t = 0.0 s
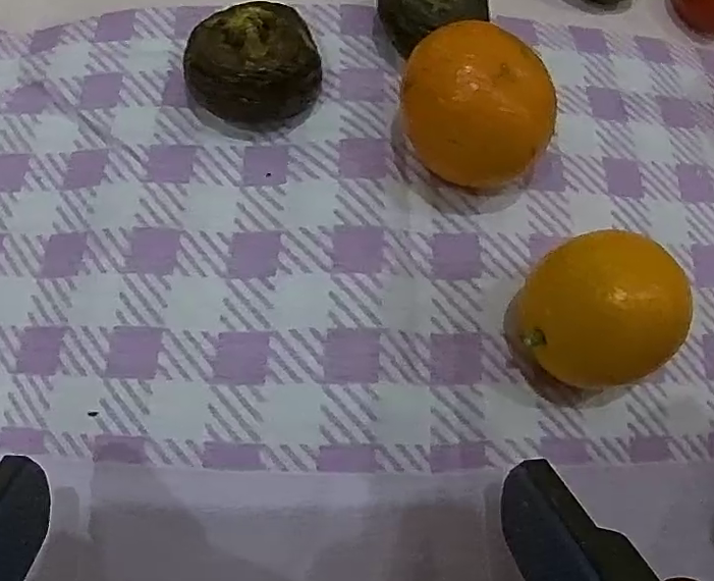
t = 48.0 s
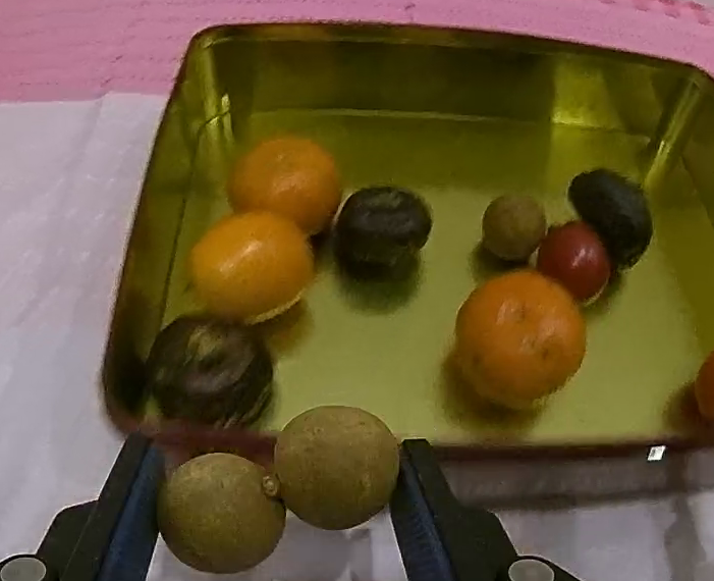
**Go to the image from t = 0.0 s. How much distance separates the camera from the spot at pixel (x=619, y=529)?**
~13 cm.

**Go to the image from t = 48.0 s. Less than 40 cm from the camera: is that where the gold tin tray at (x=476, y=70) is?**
Yes.

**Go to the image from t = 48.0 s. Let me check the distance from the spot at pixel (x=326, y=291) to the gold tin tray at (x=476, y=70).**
~12 cm.

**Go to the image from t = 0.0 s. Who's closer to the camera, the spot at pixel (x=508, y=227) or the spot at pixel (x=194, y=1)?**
The spot at pixel (x=508, y=227).

